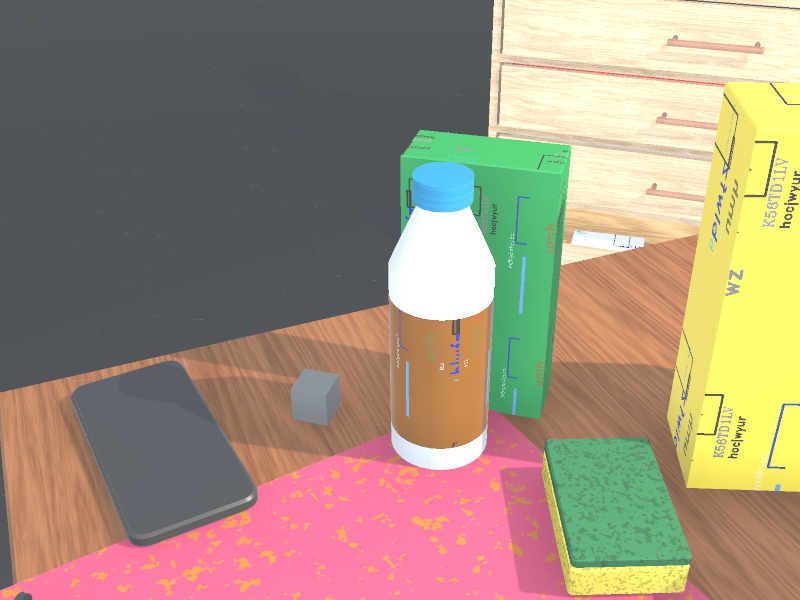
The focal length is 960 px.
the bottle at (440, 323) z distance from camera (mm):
477
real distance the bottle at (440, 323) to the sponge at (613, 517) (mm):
125
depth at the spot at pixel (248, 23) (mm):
3721
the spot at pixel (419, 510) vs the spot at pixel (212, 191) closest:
spot at pixel (419, 510)
